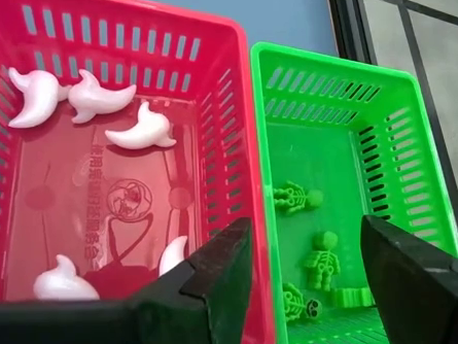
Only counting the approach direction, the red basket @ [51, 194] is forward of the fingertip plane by 0.048 meters.
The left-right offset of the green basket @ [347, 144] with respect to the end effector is 0.043 meters to the right.
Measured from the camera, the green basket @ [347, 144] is 0.235 meters away.
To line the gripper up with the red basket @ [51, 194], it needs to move 0.113 meters to the left.
